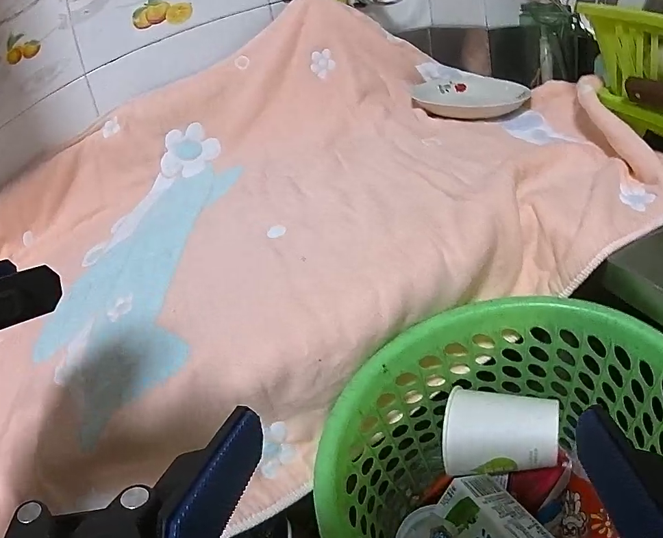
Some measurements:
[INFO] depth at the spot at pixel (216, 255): 39.6 cm.
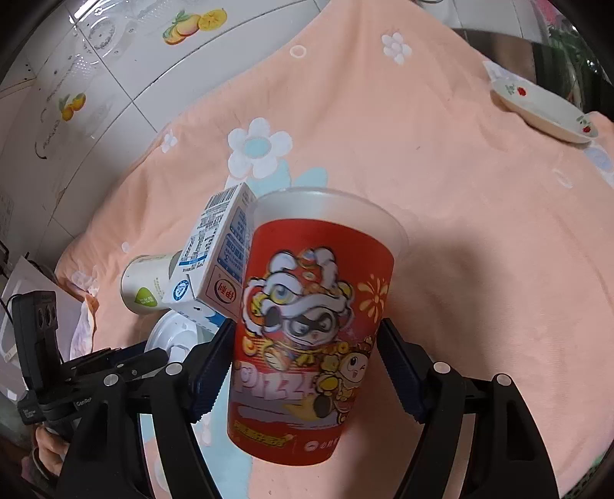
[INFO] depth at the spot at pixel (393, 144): 22.4 cm.
